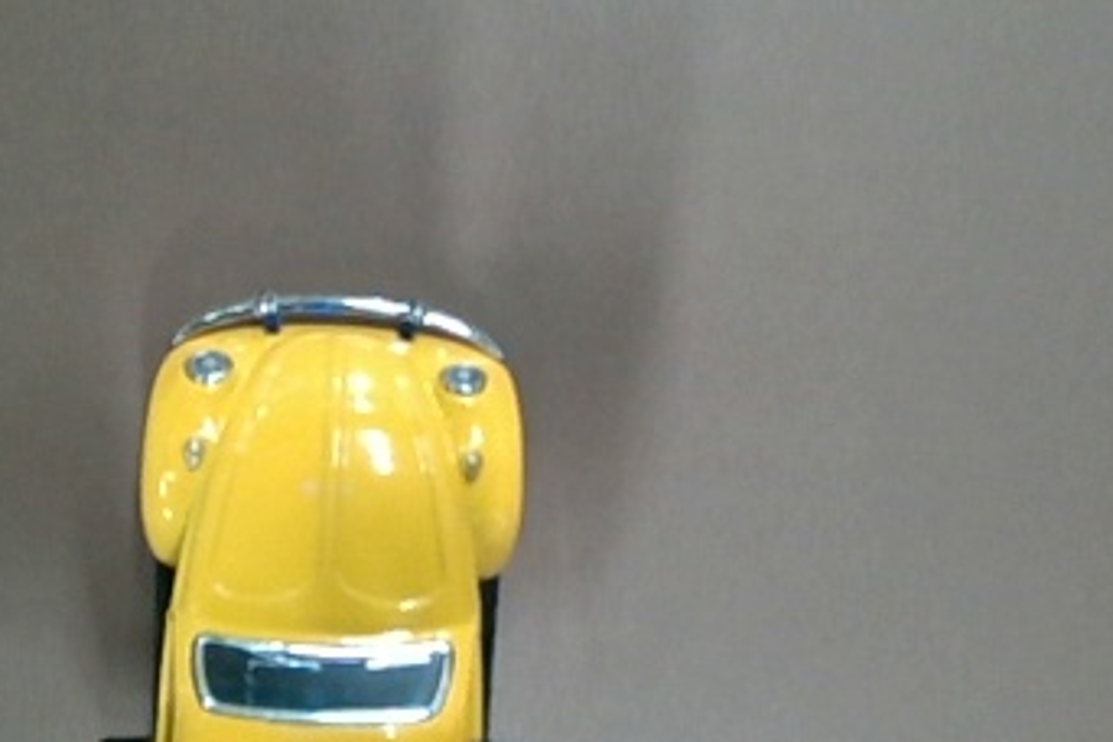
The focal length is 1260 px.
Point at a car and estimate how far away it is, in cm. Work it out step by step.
Position in the image: (323, 678)
Edge pixels: (157, 707), (486, 707)
Apparent size = 486 - 157 = 329 px
True size ~ 3.8 cm
Distance from the camera = focal length * true size / apparent size = 1260 * 3.8 / 329 = 14.6 cm
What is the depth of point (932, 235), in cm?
16.8
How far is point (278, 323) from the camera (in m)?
0.155
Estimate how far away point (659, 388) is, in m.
0.169
